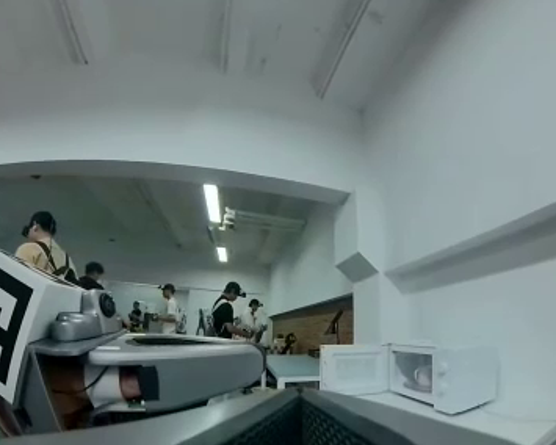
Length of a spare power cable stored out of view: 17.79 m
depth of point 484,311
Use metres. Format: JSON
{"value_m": 0.82}
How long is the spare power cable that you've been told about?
The spare power cable is 17.79 m long.
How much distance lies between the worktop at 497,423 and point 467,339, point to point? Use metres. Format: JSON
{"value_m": 0.52}
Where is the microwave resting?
The microwave is on a white counter next to the wall.
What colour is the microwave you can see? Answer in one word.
White
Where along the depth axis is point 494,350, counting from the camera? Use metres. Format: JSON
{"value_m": 0.65}
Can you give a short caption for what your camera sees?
Several people wearing caps work in a bright indoor space, with an open appliance in the foreground on the right.
